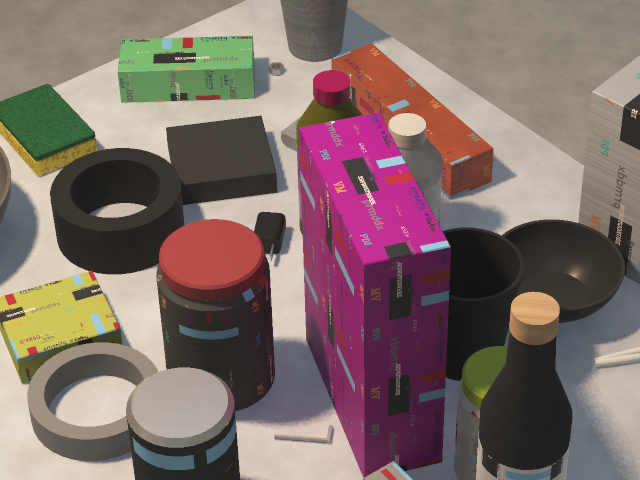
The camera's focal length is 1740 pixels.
Q1. Estimate depth: the plug at [271, 231]. (in feet)
A1. 4.8 feet

Q2. Depth ordering question: the box at [222, 159] in front of point [157, 28] relative to the camera? Reply YES or NO.
A2. YES

Q3. How far is the plug at [271, 231] away from the box at [222, 159]? (in feet)
A3. 0.3 feet

